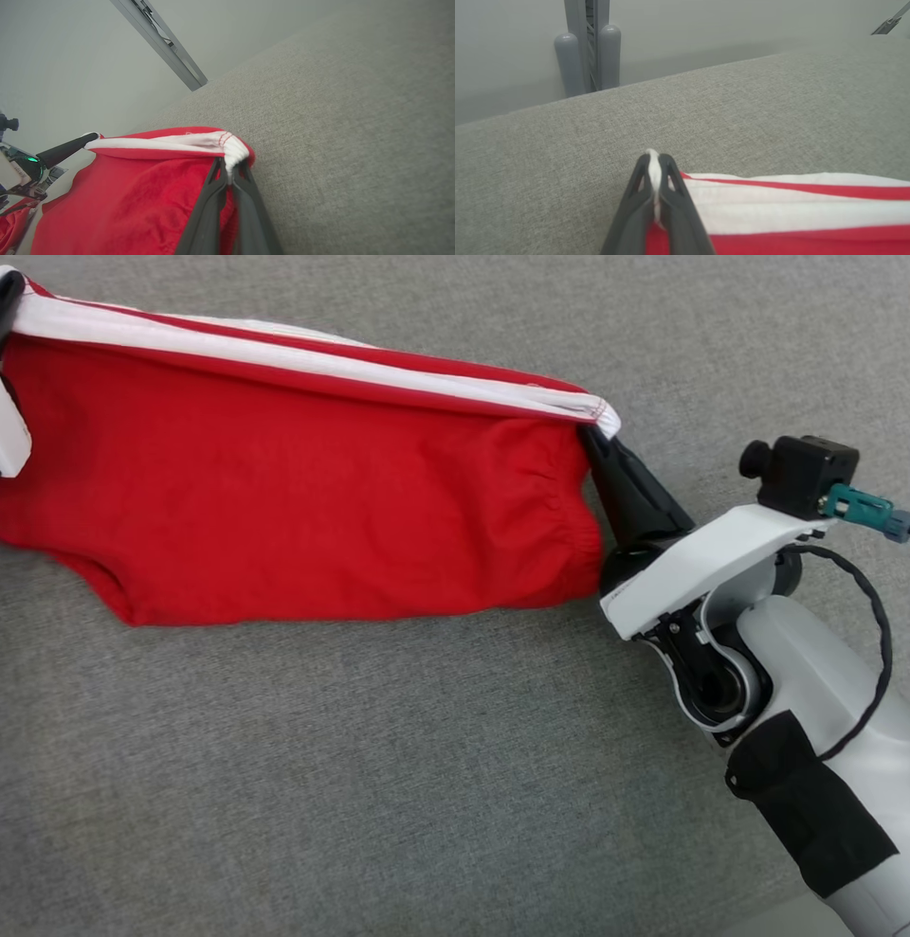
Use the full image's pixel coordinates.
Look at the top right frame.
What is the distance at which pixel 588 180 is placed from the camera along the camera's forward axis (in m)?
0.12

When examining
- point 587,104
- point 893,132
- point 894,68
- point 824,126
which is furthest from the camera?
point 894,68

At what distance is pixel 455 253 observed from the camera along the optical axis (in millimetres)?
84

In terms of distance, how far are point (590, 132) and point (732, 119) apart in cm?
10.5

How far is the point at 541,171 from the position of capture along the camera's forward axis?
0.386ft

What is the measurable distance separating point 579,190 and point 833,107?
232mm

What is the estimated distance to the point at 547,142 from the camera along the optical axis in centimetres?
13.0

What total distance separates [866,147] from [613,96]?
214 mm

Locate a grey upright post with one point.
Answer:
(589, 58)

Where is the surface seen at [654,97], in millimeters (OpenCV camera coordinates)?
(-22, -23, 180)

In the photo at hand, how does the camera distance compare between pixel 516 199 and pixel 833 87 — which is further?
pixel 833 87

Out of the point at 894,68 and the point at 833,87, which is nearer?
the point at 833,87

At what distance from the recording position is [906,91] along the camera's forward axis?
0.29 metres

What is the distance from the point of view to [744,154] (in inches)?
6.40

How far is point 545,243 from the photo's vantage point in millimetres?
97

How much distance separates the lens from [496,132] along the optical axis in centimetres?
12.6

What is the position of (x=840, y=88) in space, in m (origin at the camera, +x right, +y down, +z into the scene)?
(0.163, -0.040, 0.257)

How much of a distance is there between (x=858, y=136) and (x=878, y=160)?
0.082 feet
